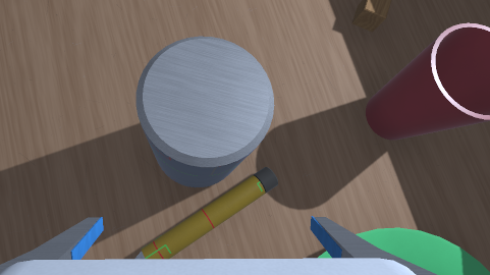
the can at (204, 108) from gripper fingertips: 6cm
the cup at (425, 95) relative to gripper: 15cm right, then 6cm up, then 8cm forward
fingers to the marker at (210, 216) forward along the gripper's pointing direction: 9cm
tool tip to point (325, 170) along axis: 13cm
point (325, 170) sideways distance from gripper: 11cm right
vertical aim offset for point (212, 232), gripper frame: 5cm down
